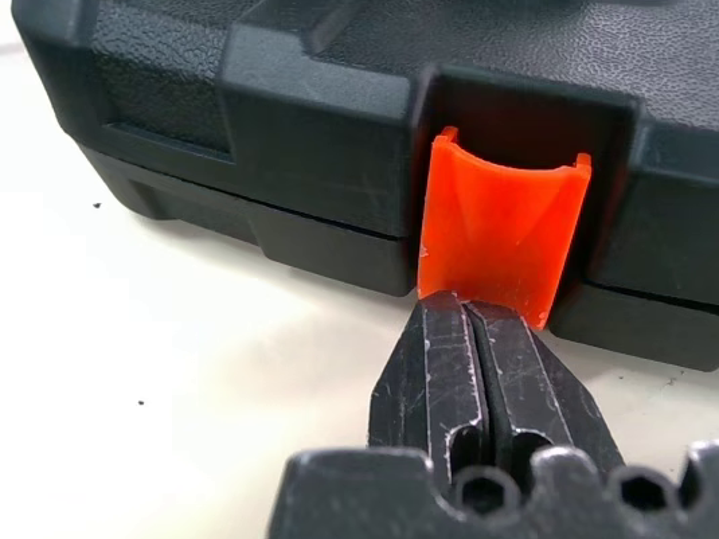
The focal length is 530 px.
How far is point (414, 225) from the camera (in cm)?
10.4
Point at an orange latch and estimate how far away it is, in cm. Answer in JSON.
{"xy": [497, 233], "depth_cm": 9.1}
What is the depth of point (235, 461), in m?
0.11
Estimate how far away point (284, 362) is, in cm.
12.5
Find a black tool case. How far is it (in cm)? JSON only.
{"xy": [266, 112], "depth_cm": 9.2}
